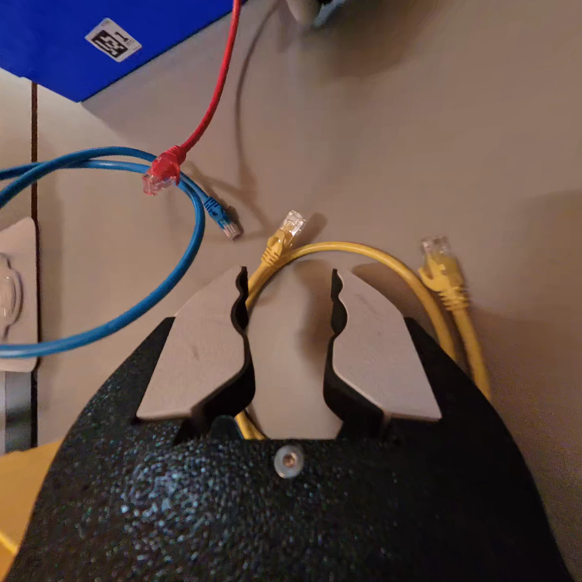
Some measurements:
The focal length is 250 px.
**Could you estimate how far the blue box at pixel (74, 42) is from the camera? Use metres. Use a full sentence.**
Looking through the camera, the blue box at pixel (74, 42) is about 0.234 m away.

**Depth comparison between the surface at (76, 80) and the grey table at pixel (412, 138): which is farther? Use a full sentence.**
Depth comparison of the surface at (76, 80) and the grey table at pixel (412, 138): the farther is the surface at (76, 80).

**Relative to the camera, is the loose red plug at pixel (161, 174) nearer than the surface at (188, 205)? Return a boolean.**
True

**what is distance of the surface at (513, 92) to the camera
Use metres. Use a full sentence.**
The surface at (513, 92) lies at roughly 0.128 m from the camera.

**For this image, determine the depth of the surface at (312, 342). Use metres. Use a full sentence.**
The estimated depth of the surface at (312, 342) from the camera is 0.171 m.

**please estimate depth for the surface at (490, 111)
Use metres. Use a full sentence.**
Measured from the camera, the surface at (490, 111) is 0.132 m away.

